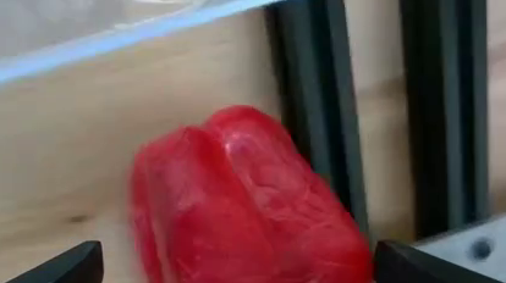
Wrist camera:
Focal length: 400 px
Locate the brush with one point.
I don't see a brush.
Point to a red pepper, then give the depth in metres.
(243, 247), 0.10 m
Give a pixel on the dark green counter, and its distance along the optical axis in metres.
I don't see any dark green counter in this image.
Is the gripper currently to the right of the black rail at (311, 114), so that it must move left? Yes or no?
No
